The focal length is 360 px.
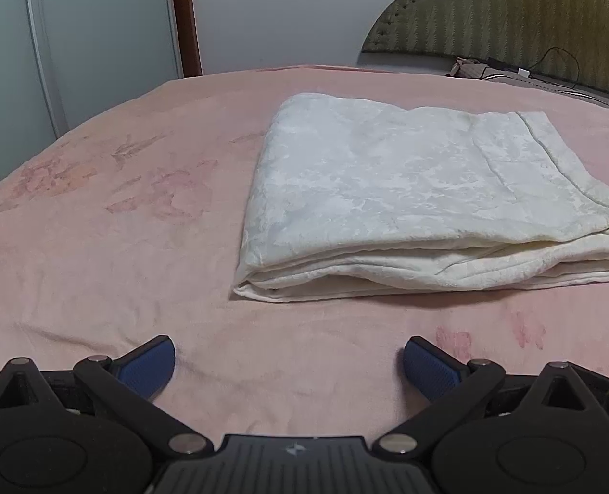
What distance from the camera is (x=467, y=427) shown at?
2.47 inches

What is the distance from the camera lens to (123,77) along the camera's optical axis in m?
1.069

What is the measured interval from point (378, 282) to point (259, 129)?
0.922ft

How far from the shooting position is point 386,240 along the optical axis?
0.169 m

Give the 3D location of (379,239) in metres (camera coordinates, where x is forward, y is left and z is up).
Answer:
(0.169, -0.036, 0.004)

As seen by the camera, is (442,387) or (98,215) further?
(98,215)

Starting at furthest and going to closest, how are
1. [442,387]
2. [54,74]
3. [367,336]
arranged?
1. [54,74]
2. [367,336]
3. [442,387]

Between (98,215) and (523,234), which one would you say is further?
(98,215)

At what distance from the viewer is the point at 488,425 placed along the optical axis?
62 millimetres

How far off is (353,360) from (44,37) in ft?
3.580

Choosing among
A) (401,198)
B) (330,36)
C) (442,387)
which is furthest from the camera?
(330,36)

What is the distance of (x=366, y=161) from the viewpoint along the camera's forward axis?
0.867 feet

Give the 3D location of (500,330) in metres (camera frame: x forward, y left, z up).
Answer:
(0.151, -0.093, -0.039)

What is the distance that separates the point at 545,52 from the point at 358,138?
1543mm

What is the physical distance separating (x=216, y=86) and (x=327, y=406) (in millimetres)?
633

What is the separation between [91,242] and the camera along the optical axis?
222 mm

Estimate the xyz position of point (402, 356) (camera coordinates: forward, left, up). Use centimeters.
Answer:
(14.4, -4.2, -4.6)

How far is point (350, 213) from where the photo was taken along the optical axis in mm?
193

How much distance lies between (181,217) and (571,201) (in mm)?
289

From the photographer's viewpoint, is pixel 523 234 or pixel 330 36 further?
pixel 330 36

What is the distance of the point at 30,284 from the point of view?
0.606 ft

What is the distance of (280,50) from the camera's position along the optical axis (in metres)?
1.438

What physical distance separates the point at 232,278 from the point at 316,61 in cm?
150.8
